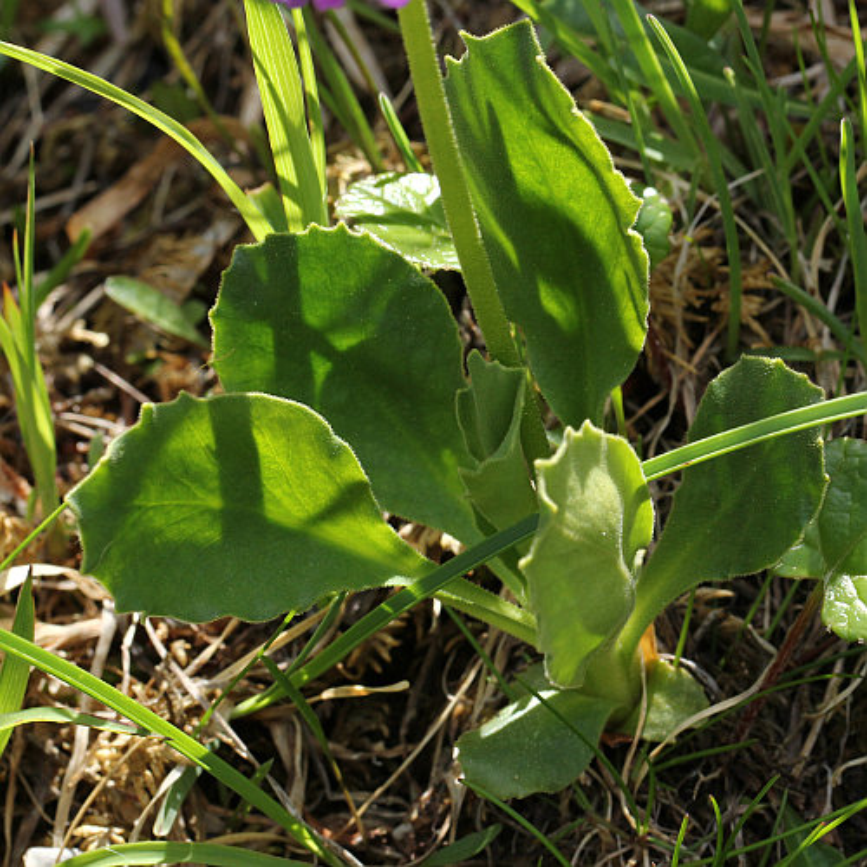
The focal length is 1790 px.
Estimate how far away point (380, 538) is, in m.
0.256
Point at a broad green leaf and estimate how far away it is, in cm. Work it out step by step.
Pixel: (550, 219)
Opposite edges: (495, 35), (599, 417)
Size in pixels = sqrt((599 - 495)^2 + (417 - 35)^2) = 396 px
Real size: about 5.6 cm
Distance from the camera = focal length * real size / size in pixels = 1790 * 5.6 / 396 = 25.3 cm
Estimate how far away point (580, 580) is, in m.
0.224
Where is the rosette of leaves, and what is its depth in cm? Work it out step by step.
Pixel: (455, 434)
Opposite edges: (111, 444), (819, 444)
Size in pixels = 819 - 111 = 708 px
Real size: about 9.9 cm
Distance from the camera = focal length * real size / size in pixels = 1790 * 9.9 / 708 = 25.0 cm
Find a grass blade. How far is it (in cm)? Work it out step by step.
Pixel: (717, 182)
Opposite edges: (651, 16), (734, 356)
Size in pixels = sqrt((734 - 651)^2 + (356 - 16)^2) = 350 px
Real size: about 5.5 cm
Distance from the camera = focal length * real size / size in pixels = 1790 * 5.5 / 350 = 28.1 cm
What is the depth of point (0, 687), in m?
0.256
